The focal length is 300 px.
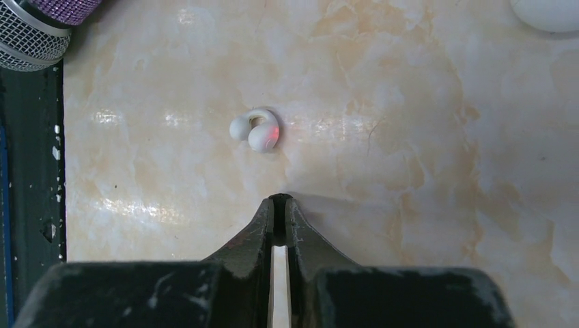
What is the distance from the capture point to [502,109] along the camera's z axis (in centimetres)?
12.7

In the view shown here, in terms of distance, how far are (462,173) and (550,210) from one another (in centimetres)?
3.7

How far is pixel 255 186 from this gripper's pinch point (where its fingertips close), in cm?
2.9

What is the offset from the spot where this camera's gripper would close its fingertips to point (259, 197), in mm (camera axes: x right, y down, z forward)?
(-14, -2, 23)

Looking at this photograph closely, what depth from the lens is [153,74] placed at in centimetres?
19.0

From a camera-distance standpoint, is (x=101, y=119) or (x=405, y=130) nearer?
(x=405, y=130)

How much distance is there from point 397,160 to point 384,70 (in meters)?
0.04

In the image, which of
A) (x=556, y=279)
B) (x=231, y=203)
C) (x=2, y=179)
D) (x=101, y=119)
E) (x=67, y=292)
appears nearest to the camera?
(x=67, y=292)

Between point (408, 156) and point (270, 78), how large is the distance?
83mm

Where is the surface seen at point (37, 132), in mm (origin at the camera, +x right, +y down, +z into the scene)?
(-200, -26, 231)

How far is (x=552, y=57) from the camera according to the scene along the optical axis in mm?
120

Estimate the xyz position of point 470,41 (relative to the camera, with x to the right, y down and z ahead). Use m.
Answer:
(0.080, -0.055, 0.129)

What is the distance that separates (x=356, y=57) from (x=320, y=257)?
0.348ft

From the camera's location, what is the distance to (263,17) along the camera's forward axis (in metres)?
0.16

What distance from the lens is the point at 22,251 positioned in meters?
0.25

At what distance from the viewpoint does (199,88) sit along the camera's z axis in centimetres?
17.9

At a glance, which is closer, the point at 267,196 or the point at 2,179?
the point at 267,196

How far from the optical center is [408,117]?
0.461 feet

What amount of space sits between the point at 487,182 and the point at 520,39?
0.204ft

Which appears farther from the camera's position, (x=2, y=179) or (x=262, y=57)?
(x=2, y=179)

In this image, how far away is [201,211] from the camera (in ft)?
0.61

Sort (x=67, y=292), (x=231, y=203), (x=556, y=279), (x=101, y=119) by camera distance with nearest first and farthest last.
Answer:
(x=67, y=292), (x=556, y=279), (x=231, y=203), (x=101, y=119)

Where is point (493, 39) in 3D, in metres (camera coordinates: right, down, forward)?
(0.088, -0.055, 0.126)

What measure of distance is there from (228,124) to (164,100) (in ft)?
0.16

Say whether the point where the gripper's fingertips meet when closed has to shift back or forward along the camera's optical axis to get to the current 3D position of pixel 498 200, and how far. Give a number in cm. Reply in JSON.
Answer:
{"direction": "back", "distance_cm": 1.8}

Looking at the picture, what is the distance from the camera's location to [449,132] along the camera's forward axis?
0.14 metres

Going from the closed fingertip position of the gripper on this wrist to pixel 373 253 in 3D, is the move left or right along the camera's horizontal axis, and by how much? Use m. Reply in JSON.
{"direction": "right", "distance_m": 0.047}
